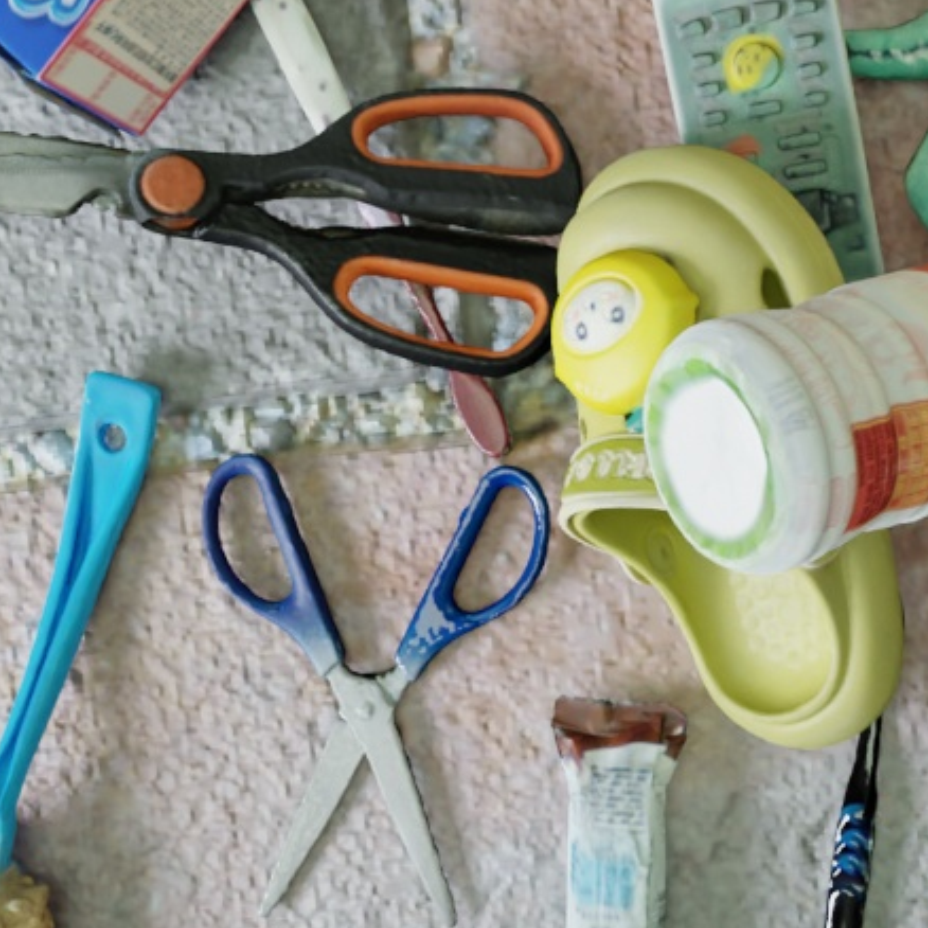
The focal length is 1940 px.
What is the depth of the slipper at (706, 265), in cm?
57.6
